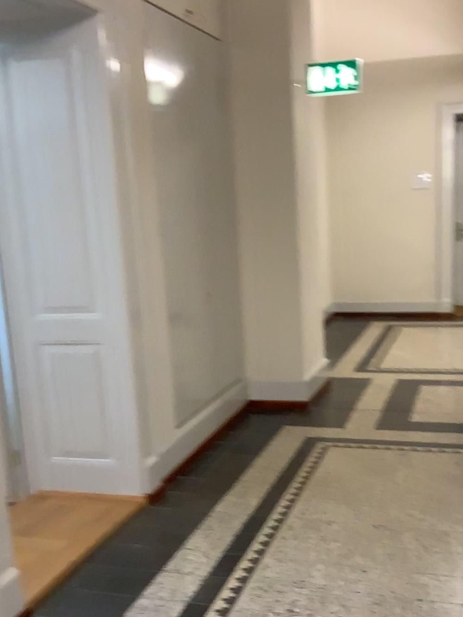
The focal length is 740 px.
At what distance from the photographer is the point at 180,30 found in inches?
173

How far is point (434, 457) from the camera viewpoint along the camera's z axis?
13.5 feet

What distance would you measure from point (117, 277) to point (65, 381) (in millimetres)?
625

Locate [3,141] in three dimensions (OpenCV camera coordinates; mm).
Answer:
(-1093, -798, 3677)

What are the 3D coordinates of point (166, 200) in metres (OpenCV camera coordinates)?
(-0.36, -0.59, 4.16)

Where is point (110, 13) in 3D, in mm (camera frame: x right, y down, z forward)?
(-546, -1342, 3497)

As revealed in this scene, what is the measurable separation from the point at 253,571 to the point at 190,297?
1.95m

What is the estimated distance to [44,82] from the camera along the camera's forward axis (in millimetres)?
3562

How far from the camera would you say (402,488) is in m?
3.70

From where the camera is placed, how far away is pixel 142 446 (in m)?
3.74

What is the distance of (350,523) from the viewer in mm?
3348

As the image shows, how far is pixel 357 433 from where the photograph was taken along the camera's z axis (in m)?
4.58

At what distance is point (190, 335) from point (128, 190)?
1168 mm

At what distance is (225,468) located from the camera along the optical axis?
164 inches

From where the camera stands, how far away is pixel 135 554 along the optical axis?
317cm
